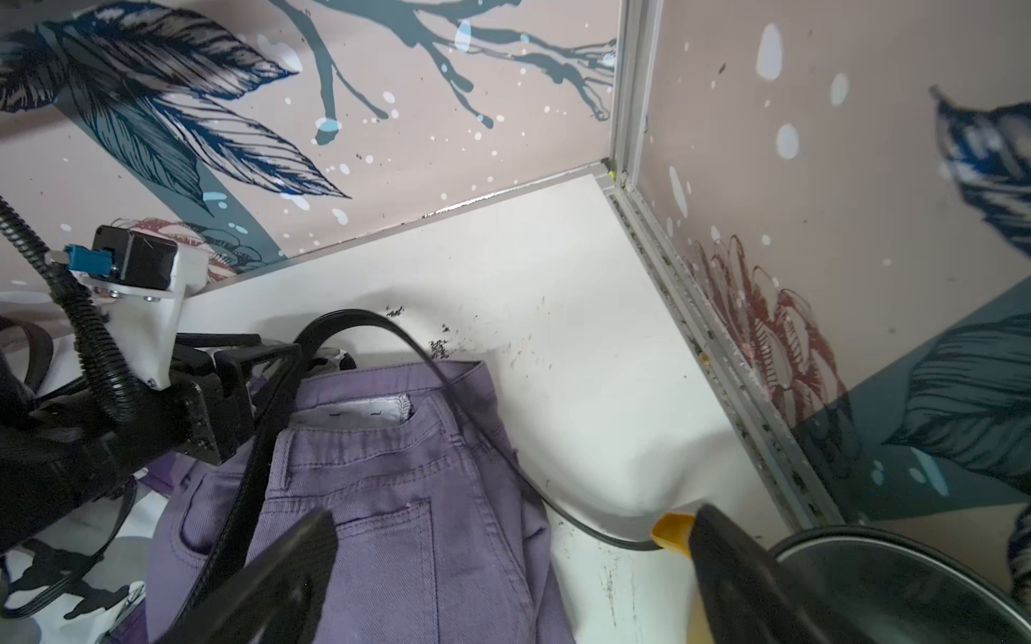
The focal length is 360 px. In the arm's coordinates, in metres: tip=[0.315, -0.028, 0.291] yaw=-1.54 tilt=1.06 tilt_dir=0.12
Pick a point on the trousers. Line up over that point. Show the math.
Trousers: at (390, 503)
Going straight down, the gripper lands at: (563, 563)
Gap right in the image ≈ -0.133 m
Gap up in the image ≈ 0.035 m
Image right, in the arm's axes = (cos(yaw), sin(yaw)) = (cos(-1.54), sin(-1.54)) = (0.031, -1.000)
Image up, in the arm's axes = (-sin(yaw), cos(yaw)) = (1.000, 0.031)
Move = gap right · image right + gap up · image up = -0.133 · (0.031, -1.000) + 0.035 · (1.000, 0.031) = (0.031, 0.134) m
Target = tip + move = (0.315, -0.028) + (0.031, 0.134) = (0.346, 0.106) m
Distance to move = √(0.031² + 0.134²) = 0.138 m
Lined up to begin with (within 0.02 m)? 0.138 ≥ 0.02, so no
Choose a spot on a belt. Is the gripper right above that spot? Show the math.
Belt: at (358, 317)
Going straight down, the gripper lands at: (563, 563)
Gap right in the image ≈ -0.248 m
Gap up in the image ≈ 0.250 m
Image right, in the arm's axes = (cos(yaw), sin(yaw)) = (cos(-1.54), sin(-1.54)) = (0.031, -1.000)
Image up, in the arm's axes = (-sin(yaw), cos(yaw)) = (1.000, 0.031)
Move = gap right · image right + gap up · image up = -0.248 · (0.031, -1.000) + 0.250 · (1.000, 0.031) = (0.242, 0.256) m
Target = tip + move = (0.315, -0.028) + (0.242, 0.256) = (0.557, 0.228) m
Distance to move = √(0.242² + 0.256²) = 0.352 m
Lined up (within 0.02 m)? 0.352 ≥ 0.02, so no
